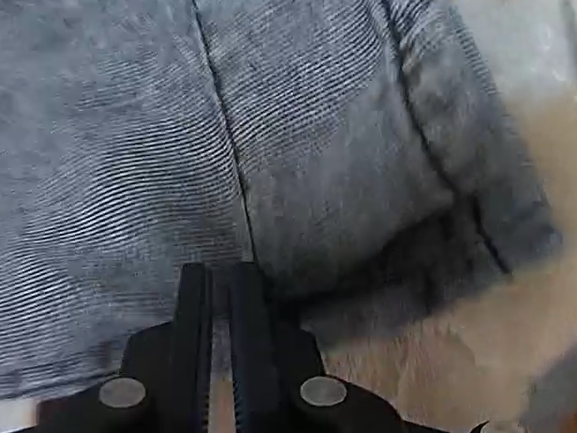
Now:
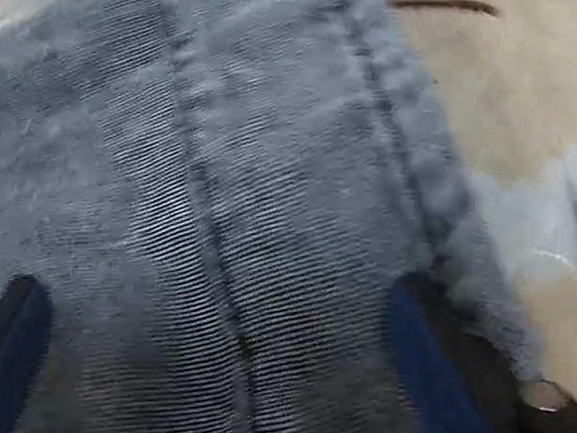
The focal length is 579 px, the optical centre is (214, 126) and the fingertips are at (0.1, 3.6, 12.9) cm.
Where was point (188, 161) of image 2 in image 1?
[190, 11]
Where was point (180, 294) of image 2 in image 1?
[194, 141]
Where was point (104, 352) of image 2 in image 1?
[132, 202]
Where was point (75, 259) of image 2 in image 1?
[99, 120]
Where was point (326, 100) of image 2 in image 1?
out of view
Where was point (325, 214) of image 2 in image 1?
[311, 43]
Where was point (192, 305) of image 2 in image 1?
[205, 151]
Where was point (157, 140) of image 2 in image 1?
out of view
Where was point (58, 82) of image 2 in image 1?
out of view
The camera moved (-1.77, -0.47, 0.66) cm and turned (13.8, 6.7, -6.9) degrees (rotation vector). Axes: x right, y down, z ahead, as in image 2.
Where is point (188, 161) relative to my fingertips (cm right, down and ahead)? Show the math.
Same point in image 1: (190, 11)
Lens distortion: small
With the camera's turn undone = (190, 11) rotated by (-13.8, -6.7, 6.9) degrees = (128, 145)
Disparity in x = 128 - 188 = -60 px
Pixels from centre = 128 - 214 = -86 px
Depth = (focal length · move right - pixels from centre · move ahead) / disparity = (579 · (-1.77) - (-86) · 0.66) / (-60) = (-1024.83 - (-56.76)) / (-60) = -968.07 / (-60) = 16.1 cm
Right of the camera = (x - centre x) · depth / focal length = (188 - 214) · 16.1 / 579 = -0.7 cm
Down from the camera = (y - centre y) · depth / focal length = (161 - 126) · 16.1 / 579 = 1.0 cm
Offset = (right, down, depth) - fingertips = (-0.7, 1.0, 16.1) - (0.1, 3.6, 12.9) = (-0.8, -2.6, 3.2) cm
Would closing now pinch that exact spot? no
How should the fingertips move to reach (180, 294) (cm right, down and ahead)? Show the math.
Same point in image 1: (194, 141)
Lens distortion: small
With the camera's turn undone = (194, 141) rotated by (-13.8, -6.7, 6.9) degrees = (113, 278)
Disparity in x = 113 - 180 = -67 px
Pixels from centre = 113 - 214 = -101 px
Depth = (focal length · move right - pixels from centre · move ahead) / disparity = (579 · (-1.77) - (-101) · 0.66) / (-67) = (-1024.83 - (-66.66)) / (-67) = -958.17 / (-67) = 14.3 cm
Right of the camera = (x - centre x) · depth / focal length = (180 - 214) · 14.3 / 579 = -0.8 cm
Down from the camera = (y - centre y) · depth / focal length = (294 - 126) · 14.3 / 579 = 4.1 cm
Offset = (right, down, depth) - fingertips = (-0.8, 4.1, 14.3) - (0.1, 3.6, 12.9) = (-0.9, 0.5, 1.4) cm
Would closing now pinch that exact spot? maybe
